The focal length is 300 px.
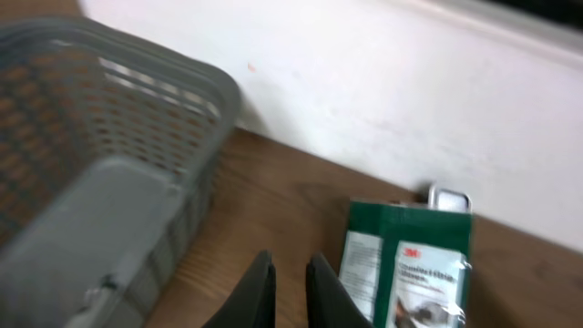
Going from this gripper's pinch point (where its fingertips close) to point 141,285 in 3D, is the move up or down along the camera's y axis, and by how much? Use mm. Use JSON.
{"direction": "down", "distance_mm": 95}

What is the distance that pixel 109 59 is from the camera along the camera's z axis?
0.393m

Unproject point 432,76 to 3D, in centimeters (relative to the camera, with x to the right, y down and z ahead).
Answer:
(22.3, -14.1, 47.3)

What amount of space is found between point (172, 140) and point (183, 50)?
21.1 centimetres

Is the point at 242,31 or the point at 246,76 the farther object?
the point at 246,76

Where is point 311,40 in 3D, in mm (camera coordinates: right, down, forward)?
(29, -205, 488)

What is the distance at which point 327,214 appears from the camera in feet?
1.961

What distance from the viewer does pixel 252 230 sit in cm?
54.8

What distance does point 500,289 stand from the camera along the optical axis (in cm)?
57.3

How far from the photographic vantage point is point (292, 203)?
1.964ft

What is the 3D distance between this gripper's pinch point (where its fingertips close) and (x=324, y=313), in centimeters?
3.6

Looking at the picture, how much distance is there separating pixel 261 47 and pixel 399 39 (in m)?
0.231

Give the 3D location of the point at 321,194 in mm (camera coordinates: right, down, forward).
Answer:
(57, 63, 623)

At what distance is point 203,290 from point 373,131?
0.421 m

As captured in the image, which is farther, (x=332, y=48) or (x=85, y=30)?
(x=332, y=48)

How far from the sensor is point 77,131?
483 millimetres

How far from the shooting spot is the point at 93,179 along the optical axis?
53.0cm

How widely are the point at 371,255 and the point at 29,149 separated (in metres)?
0.492

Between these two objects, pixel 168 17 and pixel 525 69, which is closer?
pixel 525 69

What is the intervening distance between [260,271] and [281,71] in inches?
20.15

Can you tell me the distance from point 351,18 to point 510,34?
218mm

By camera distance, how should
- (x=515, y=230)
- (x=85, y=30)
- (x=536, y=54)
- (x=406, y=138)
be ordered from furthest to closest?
(x=515, y=230) > (x=406, y=138) > (x=536, y=54) > (x=85, y=30)

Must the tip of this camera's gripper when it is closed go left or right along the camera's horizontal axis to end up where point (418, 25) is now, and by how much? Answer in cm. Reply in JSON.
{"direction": "right", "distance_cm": 18.1}

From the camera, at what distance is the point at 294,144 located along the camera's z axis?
0.681m

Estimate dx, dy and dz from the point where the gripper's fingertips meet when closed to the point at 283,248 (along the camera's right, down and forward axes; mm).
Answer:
(-17, 119, 444)

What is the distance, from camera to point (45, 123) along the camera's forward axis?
1.399ft

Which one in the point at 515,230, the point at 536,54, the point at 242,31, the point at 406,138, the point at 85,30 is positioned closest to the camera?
the point at 85,30
